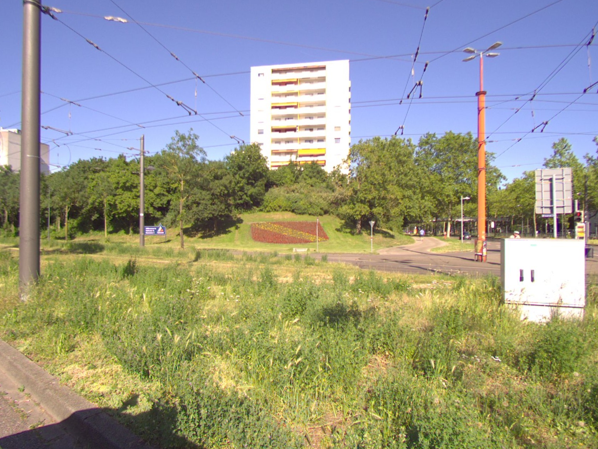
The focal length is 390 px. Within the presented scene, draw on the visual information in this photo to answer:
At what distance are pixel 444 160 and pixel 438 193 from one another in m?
5.92

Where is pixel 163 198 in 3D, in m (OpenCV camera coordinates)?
(-19.19, -3.64, 54.17)

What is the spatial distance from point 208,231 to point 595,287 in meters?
45.4

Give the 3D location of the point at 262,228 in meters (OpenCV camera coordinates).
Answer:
(-4.58, 0.53, 48.69)

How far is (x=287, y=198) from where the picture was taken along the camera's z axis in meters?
54.4

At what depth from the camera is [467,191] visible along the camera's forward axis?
69.0 m

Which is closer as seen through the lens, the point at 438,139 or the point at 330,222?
the point at 330,222

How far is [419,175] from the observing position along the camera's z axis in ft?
230

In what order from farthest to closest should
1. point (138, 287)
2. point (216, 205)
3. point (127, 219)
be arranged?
1. point (127, 219)
2. point (216, 205)
3. point (138, 287)

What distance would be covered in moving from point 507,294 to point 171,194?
53.8 m

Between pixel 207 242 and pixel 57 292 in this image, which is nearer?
pixel 57 292

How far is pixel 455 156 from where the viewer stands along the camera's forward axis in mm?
70970

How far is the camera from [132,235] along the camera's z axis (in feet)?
178

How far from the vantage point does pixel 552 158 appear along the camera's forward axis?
56.3 meters

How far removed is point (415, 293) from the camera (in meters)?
9.63

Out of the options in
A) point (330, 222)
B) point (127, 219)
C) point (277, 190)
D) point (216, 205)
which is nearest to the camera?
point (216, 205)

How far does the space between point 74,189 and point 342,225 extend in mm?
31456

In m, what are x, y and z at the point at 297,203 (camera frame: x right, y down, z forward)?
(-0.32, -2.82, 53.62)

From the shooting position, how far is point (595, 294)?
6799 millimetres

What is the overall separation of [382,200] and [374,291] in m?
39.3

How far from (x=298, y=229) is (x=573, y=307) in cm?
4187

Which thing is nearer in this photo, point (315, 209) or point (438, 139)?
point (315, 209)

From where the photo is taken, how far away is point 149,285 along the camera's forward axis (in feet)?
23.7
